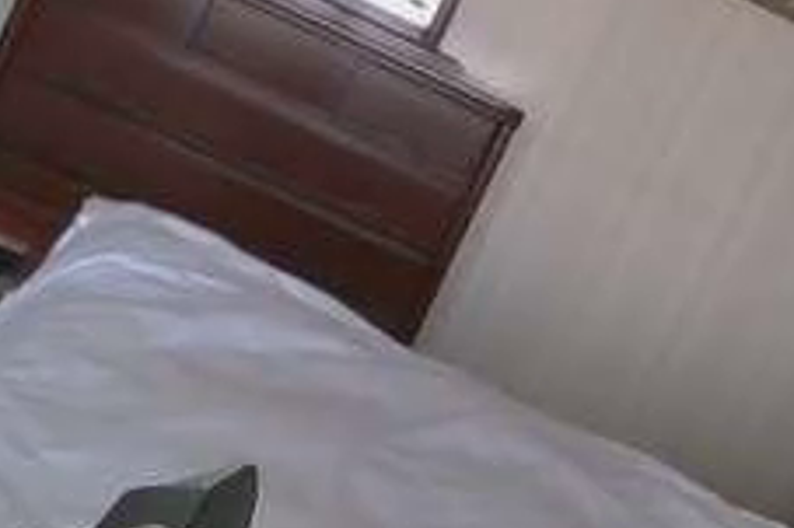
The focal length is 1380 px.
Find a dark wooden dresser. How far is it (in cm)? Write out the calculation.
Pixel: (169, 78)
Endpoints: (7, 23), (467, 219)
Size in the image = √((467 − 7)² + (219 − 23)²) = 500 px
Real size ≈ 109.0 cm
Depth = focal length × real size / size in the image = 1380 × 109.0 / 500 = 300.8 cm
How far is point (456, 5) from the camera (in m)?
3.436
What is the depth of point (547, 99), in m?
3.514
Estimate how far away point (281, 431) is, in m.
1.213
